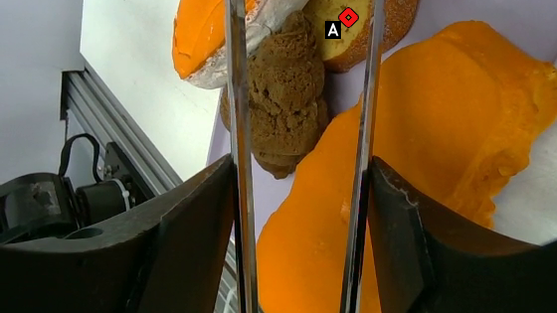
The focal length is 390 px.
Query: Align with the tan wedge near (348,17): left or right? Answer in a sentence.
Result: With respect to the fingers, the tan wedge near (348,17) is located on the right.
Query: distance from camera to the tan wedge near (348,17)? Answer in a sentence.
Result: The distance from the camera to the tan wedge near (348,17) is 21.1 centimetres.
